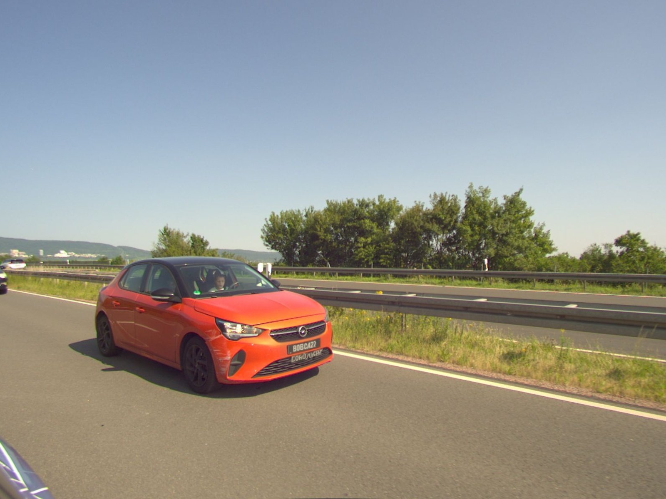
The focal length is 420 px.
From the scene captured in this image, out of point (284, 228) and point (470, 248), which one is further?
point (284, 228)

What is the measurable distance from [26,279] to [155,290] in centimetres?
2139

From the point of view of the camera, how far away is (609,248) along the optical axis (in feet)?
70.0

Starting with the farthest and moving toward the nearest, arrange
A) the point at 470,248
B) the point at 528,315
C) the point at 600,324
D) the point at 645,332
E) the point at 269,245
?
the point at 269,245 → the point at 470,248 → the point at 528,315 → the point at 600,324 → the point at 645,332

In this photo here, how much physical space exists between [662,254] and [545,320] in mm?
19941

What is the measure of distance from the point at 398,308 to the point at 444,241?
20279 millimetres

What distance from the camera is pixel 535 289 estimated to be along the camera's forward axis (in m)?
18.6

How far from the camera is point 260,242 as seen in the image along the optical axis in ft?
115

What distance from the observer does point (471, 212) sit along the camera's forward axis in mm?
25722

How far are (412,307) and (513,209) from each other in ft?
69.7

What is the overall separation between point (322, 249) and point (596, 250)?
17393 millimetres

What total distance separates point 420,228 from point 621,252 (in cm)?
1082

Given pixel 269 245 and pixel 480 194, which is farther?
pixel 269 245

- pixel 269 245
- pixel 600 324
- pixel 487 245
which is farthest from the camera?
pixel 269 245

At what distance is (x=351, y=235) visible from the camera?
30.5 metres

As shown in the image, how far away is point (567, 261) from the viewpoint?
21.3 m

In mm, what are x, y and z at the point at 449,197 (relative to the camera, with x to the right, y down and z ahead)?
(7906, -3436, 28088)

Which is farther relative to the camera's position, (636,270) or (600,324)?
(636,270)

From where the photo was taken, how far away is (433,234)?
25.9m

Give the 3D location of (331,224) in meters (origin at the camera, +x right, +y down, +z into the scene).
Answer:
(-0.07, -1.85, 31.26)

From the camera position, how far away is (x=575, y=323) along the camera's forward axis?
527cm

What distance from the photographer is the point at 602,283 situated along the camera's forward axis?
20435mm

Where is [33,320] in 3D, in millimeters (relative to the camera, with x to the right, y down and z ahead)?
(-7058, 1619, 9809)
